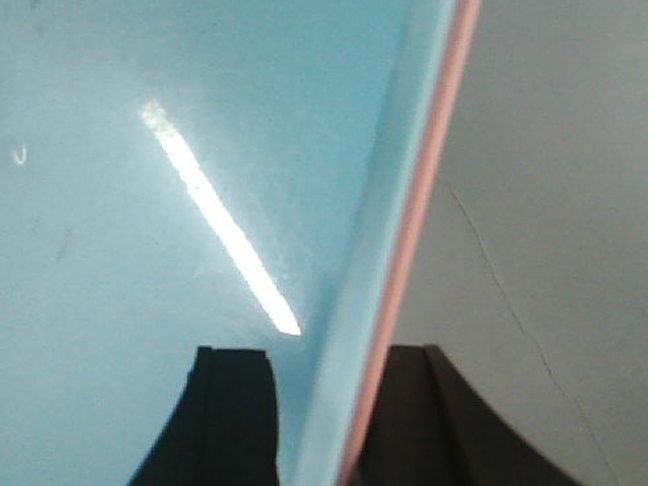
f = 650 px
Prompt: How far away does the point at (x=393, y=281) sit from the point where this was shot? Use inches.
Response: 25.2in

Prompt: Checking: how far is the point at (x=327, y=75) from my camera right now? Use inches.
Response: 6.4in

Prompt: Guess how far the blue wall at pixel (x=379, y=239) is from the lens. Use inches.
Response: 7.0in

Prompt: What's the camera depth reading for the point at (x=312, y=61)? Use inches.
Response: 6.4in

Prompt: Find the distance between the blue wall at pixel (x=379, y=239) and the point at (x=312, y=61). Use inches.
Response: 2.0in

